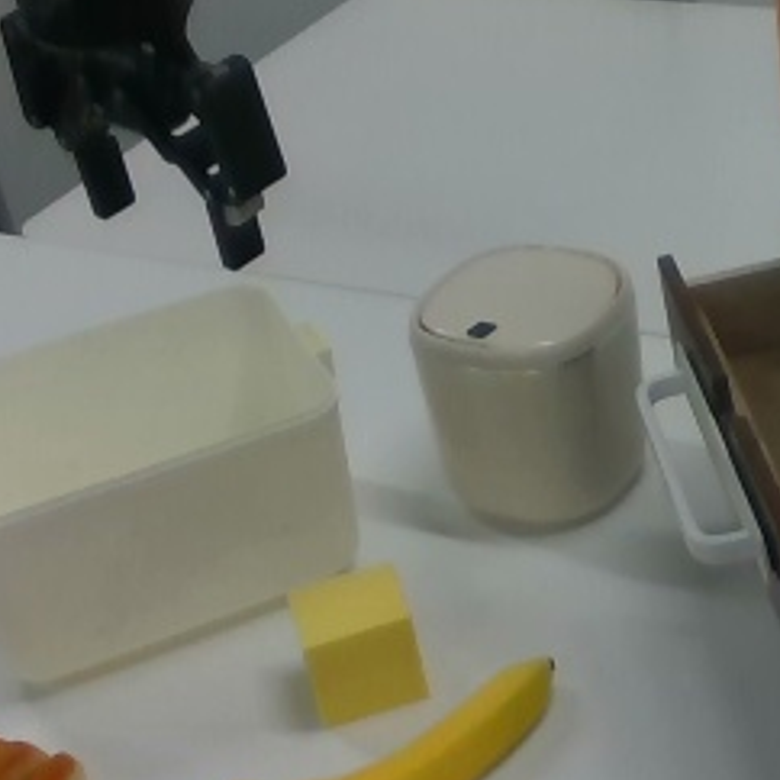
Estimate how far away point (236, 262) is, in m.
0.90
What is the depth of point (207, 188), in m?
0.87
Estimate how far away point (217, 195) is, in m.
0.86
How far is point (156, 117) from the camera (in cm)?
85.7
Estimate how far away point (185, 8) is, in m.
0.84
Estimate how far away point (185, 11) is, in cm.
84.4
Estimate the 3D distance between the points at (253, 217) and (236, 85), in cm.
7.0
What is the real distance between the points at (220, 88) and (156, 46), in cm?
3.5
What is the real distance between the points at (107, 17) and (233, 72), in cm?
5.6
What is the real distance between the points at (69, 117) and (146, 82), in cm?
6.6
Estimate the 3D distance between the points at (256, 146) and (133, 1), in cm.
8.1
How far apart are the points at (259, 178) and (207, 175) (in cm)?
2.5
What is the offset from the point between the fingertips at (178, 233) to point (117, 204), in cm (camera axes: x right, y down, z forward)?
-3.4, -1.6, 2.1
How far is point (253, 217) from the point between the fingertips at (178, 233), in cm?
6.1
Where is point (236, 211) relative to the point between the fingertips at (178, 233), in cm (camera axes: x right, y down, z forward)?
3.7, -0.5, -5.3
